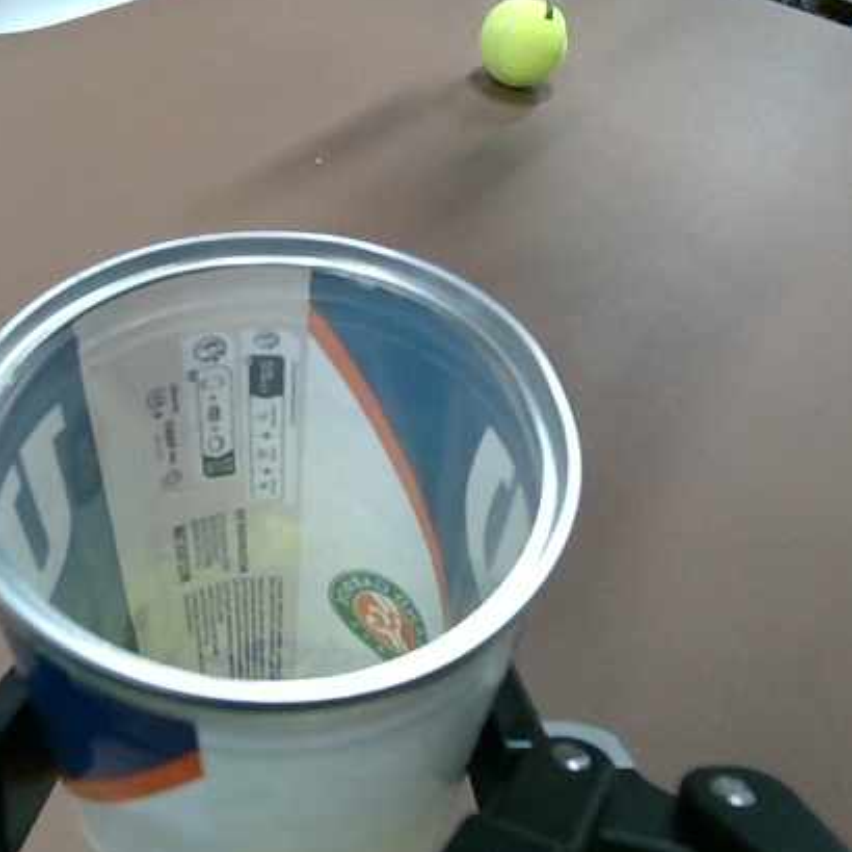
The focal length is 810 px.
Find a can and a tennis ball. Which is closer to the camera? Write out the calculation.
Can: at (262, 470), depth ≈ 15.1 cm
Tennis ball: at (520, 40), depth ≈ 60.3 cm
Comparison: 15.1 < 60.3
Closer: can
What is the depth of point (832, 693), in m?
0.306
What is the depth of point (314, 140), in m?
0.545
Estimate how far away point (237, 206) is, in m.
0.480
